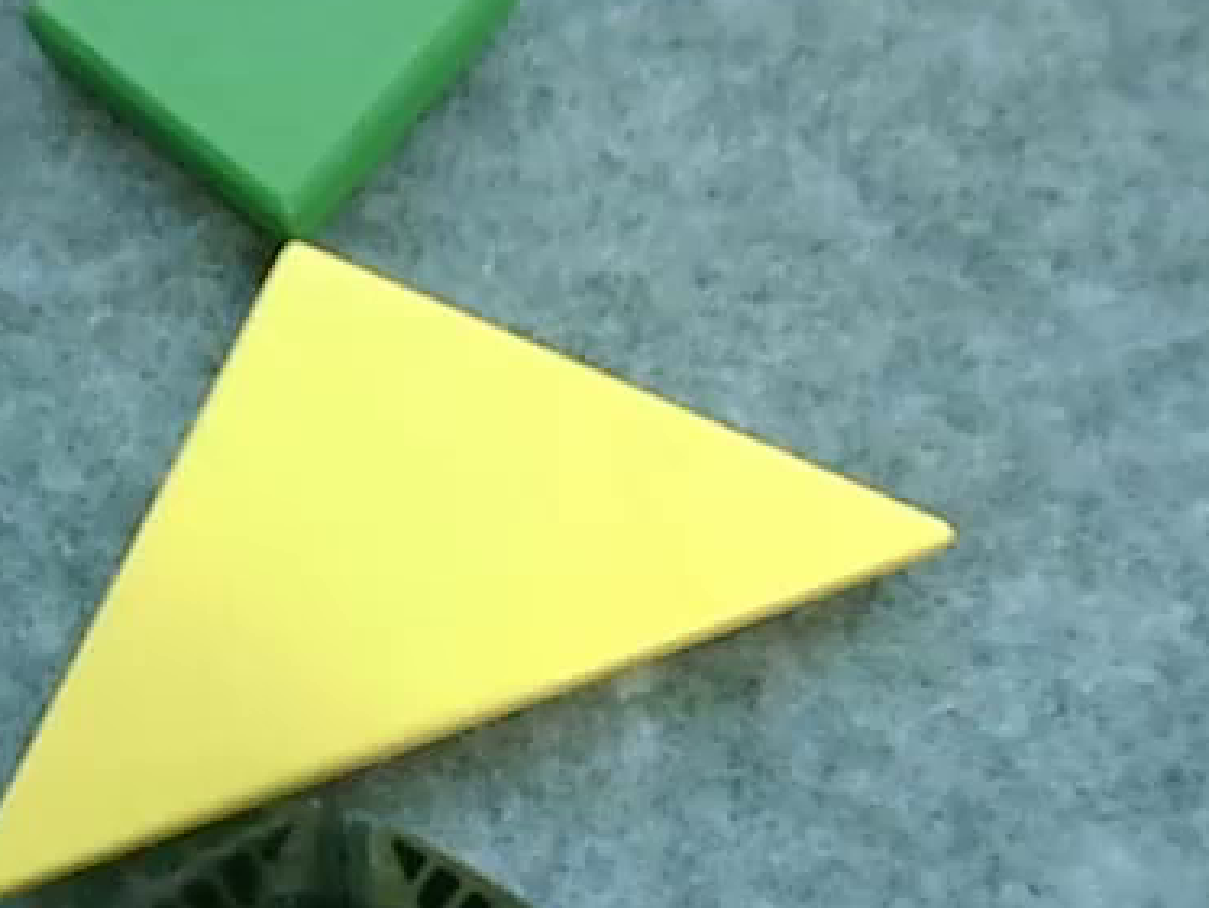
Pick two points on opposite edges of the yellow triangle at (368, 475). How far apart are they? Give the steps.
Real span ≈ 4.8 cm
Edges: (284, 248), (461, 727)
Span in the image = √((461 - 284)² + (727 - 248)²) = 511 px
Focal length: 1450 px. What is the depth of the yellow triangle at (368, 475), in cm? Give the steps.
Distance from the camera = focal length · real span / span in the image = 1450 · 4.8 / 511 = 13.6 cm
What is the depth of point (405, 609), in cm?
13.0
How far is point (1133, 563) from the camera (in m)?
0.142
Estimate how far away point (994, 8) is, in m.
0.152
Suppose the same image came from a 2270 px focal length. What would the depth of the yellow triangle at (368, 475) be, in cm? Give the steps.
Distance from the camera = focal length · real span / span in the image = 2270 · 4.8 / 511 = 21.3 cm
